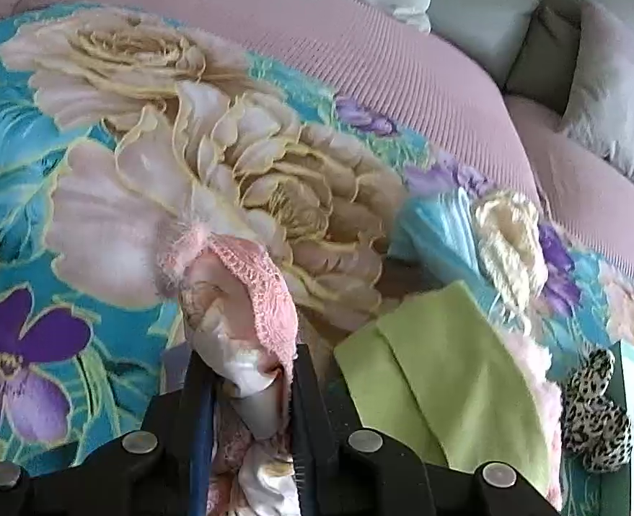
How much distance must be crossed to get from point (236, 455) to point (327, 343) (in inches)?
4.85

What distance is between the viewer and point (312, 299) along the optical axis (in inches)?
9.43

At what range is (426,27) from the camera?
0.748 metres

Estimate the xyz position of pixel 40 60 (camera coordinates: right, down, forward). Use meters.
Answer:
(-0.208, -0.154, 0.268)

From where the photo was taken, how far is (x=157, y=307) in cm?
19.9

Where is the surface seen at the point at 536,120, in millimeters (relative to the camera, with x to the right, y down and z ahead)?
(457, -268, 793)

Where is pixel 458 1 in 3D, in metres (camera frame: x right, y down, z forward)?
(0.329, -0.544, 0.815)

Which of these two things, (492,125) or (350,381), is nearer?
(350,381)

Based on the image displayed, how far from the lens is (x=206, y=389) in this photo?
0.311 feet

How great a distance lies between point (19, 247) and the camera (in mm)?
182

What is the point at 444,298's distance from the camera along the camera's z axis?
0.733 ft

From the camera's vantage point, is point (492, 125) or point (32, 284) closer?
point (32, 284)

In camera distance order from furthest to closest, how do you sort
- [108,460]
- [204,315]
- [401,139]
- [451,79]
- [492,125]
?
[451,79] > [492,125] > [401,139] > [204,315] > [108,460]

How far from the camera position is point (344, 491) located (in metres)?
0.071

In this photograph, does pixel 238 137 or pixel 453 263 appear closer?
pixel 453 263

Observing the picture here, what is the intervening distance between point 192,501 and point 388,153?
0.348 m

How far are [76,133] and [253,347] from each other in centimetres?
21.1

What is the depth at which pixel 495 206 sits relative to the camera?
28.4 centimetres

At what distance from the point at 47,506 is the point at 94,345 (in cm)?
12.7

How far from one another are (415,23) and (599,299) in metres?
0.601

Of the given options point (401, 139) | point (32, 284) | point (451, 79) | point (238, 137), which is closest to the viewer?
point (32, 284)

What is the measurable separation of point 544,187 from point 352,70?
0.334m

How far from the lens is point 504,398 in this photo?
0.180 meters
